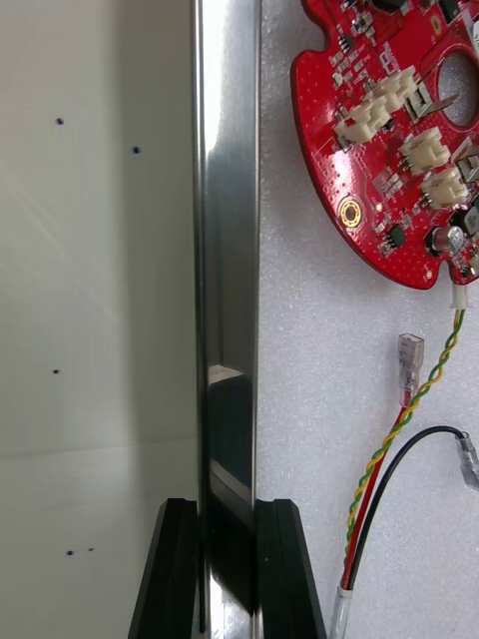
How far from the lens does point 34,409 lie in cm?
11.4

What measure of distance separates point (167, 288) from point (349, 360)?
2.74 inches

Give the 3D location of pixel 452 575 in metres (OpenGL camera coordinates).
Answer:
(0.104, -0.120, -0.183)

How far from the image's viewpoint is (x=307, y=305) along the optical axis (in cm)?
13.1

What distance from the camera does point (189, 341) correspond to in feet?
0.398

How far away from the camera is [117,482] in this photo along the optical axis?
12.6 centimetres

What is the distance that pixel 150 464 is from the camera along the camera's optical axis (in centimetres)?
12.7

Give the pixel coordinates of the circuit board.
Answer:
(400, 150)

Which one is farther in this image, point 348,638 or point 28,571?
point 348,638

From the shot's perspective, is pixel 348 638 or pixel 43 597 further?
pixel 348 638

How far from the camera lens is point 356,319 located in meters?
0.137

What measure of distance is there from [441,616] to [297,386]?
15.1cm

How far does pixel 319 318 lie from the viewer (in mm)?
133

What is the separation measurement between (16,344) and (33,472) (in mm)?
40

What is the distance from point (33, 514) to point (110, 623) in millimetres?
51

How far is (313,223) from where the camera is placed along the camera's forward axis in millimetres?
126

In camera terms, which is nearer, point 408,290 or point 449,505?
point 408,290

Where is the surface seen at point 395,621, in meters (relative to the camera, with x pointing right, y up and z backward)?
(0.075, -0.139, -0.178)
